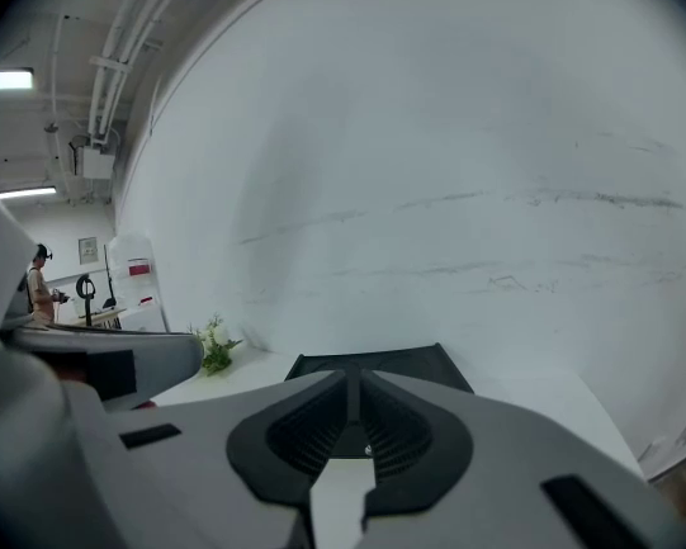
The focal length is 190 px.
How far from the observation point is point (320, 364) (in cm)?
28.3

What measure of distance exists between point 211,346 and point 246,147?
486 millimetres

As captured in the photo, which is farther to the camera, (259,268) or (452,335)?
(259,268)

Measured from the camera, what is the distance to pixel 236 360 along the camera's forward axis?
43.7 centimetres

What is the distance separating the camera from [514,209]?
20.0 cm

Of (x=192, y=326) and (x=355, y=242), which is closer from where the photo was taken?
(x=355, y=242)

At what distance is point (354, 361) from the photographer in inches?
11.02

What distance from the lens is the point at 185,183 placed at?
0.577m

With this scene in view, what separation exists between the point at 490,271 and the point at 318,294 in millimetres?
290

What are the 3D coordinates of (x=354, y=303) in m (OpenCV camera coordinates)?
(0.020, 0.051, 0.334)

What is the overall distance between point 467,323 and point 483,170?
0.225 metres

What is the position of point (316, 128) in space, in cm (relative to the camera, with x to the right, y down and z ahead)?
(-5.2, -27.4, 31.1)

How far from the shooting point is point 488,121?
189 millimetres

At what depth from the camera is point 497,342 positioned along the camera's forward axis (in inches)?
9.20

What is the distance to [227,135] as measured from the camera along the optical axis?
43.0 cm

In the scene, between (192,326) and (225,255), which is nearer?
(225,255)

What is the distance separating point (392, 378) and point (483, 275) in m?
0.229
